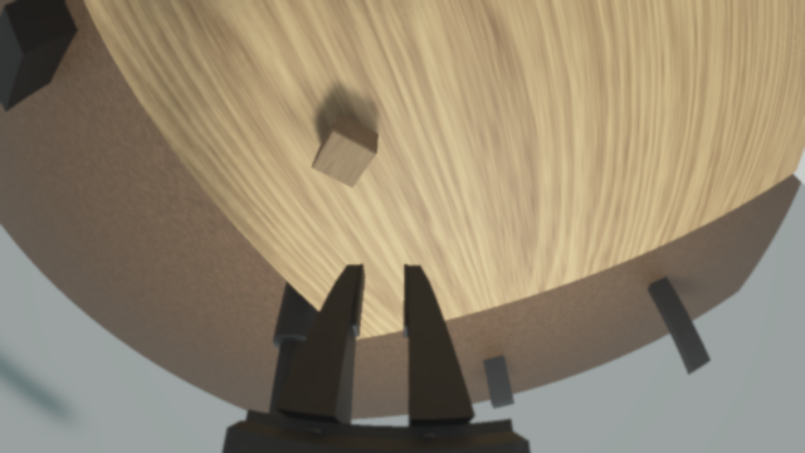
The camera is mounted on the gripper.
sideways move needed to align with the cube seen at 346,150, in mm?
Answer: 32 millimetres left
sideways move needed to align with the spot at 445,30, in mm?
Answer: 39 millimetres right
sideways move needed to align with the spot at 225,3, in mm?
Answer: 124 millimetres left
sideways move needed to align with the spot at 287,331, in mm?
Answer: 174 millimetres left
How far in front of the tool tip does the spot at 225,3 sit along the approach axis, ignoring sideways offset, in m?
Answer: around 0.13 metres
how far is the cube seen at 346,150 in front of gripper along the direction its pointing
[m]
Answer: around 0.10 metres
